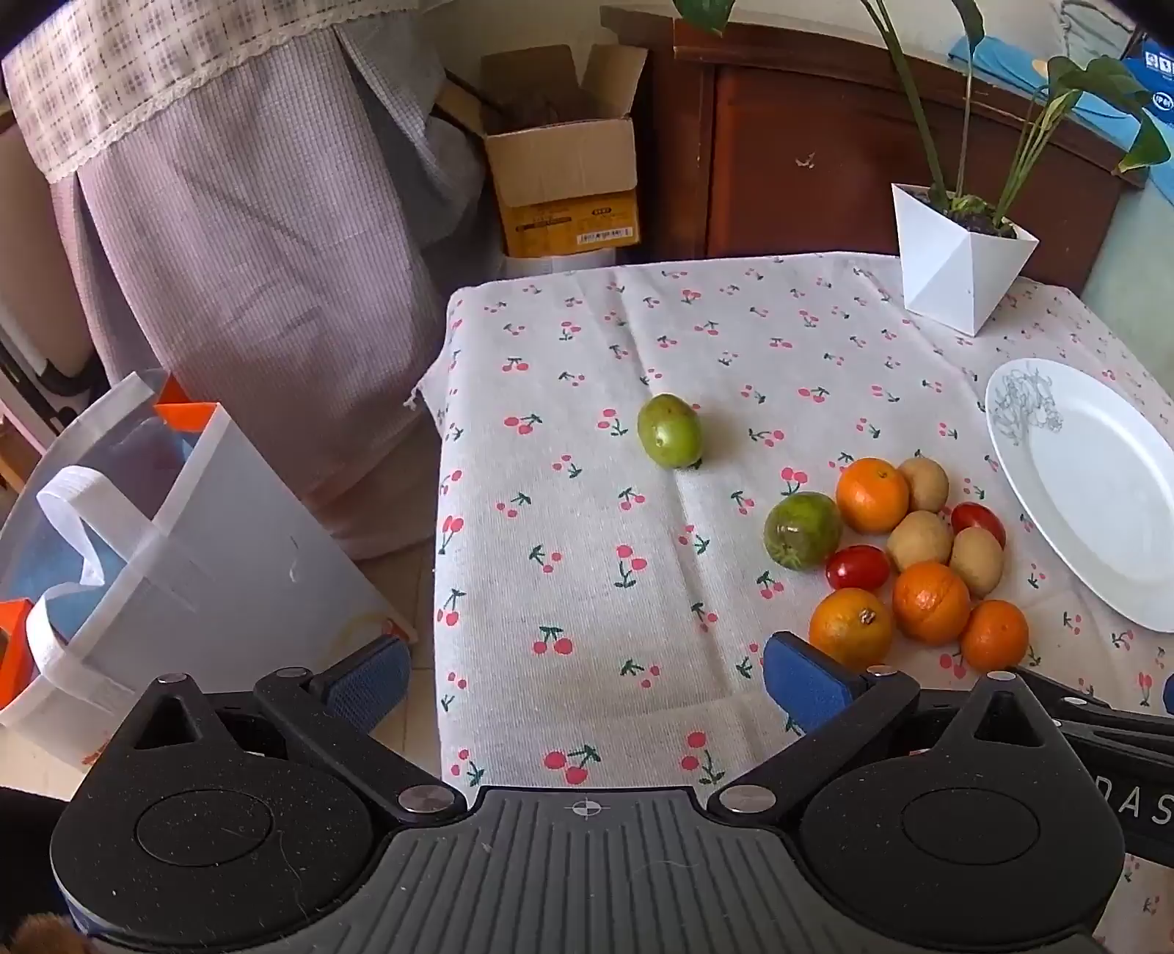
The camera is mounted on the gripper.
A straight line from the white bag at (169, 543) to the cardboard box at (560, 169) would be 40.3 cm long.
The depth of the lone green fruit is 22.3 cm.
Comparing how far the cardboard box and the white bag are from the camera, the nearer is the white bag.
A gripper closing on the lone green fruit needs an opening of about 2.8 cm.
